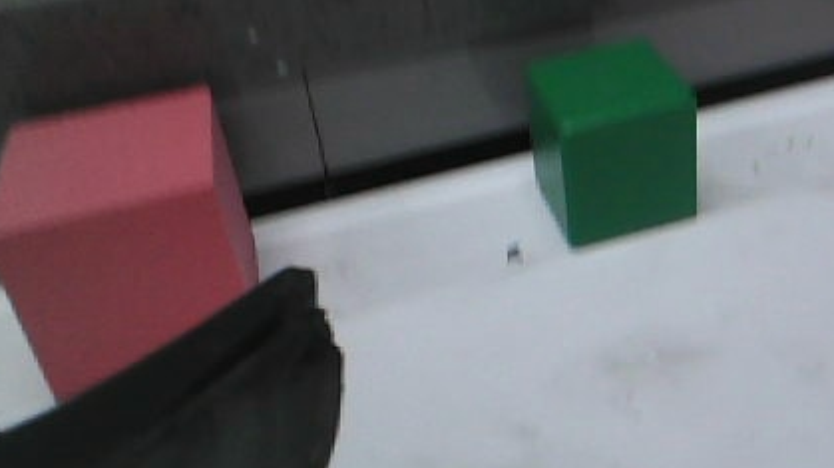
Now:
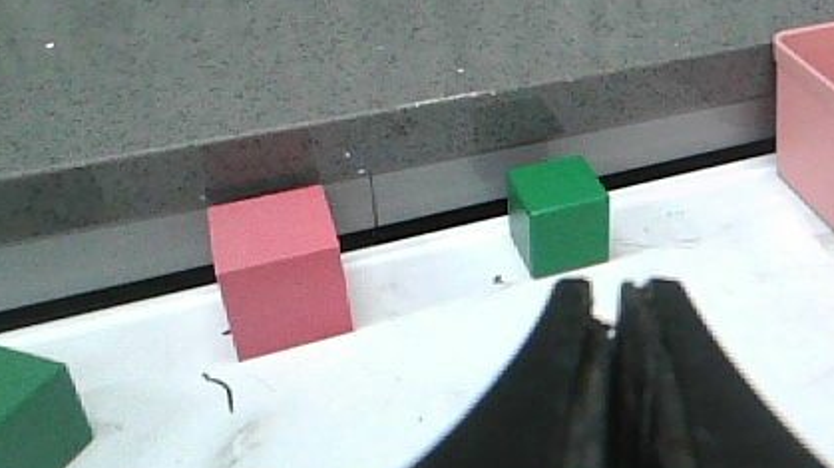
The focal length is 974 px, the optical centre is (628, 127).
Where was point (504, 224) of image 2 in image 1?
[527, 163]
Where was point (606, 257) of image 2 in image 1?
[692, 212]
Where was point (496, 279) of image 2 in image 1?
[511, 254]
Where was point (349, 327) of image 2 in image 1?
hidden
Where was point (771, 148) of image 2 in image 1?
out of view
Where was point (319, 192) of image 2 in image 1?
[203, 99]
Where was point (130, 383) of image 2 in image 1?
out of view
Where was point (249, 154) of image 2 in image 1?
[78, 34]
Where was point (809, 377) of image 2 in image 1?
out of view
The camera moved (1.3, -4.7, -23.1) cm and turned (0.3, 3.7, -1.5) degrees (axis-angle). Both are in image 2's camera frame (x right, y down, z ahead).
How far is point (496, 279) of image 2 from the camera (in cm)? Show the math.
Same point in image 1: (511, 254)
Lens distortion: small
Corrected for the turn = (511, 254) rotated by (-0.3, -3.7, 1.5) degrees = (443, 257)
Disparity in x = 443 - 496 = -53 px
Pixels from centre = 443 - 628 = -185 px
Depth = (focal length × move right - pixels from centre × move ahead) / disparity = (974 × 1.3 - (-185) × (-23.1)) / (-53) = (1266.2 - 4273.5) / (-53) = -3007.3 / (-53) = 56.7 cm
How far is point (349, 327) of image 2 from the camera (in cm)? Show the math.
Same point in image 1: hidden, so can't triangulate
Estimated depth ≈ 52.8 cm
